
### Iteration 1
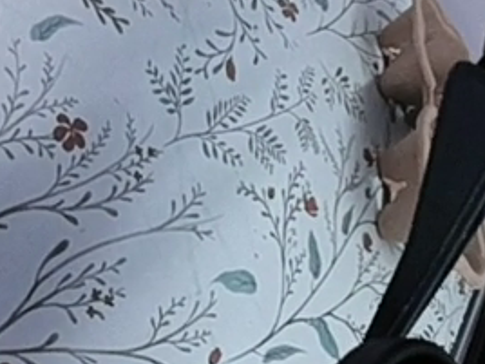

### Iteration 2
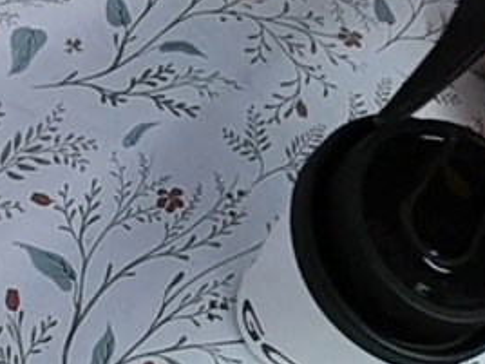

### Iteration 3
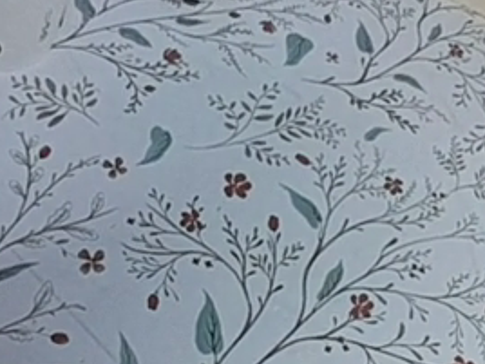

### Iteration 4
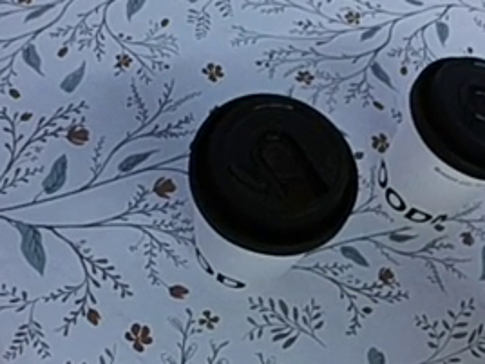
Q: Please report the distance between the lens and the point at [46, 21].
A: 47.4cm
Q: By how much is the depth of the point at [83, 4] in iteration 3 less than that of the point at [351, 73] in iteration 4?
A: 13.0cm
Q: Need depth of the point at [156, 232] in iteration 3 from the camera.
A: 31.5cm
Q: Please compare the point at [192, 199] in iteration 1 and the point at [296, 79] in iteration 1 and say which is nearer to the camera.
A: the point at [192, 199] in iteration 1
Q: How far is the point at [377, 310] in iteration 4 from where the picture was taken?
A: 40.6cm
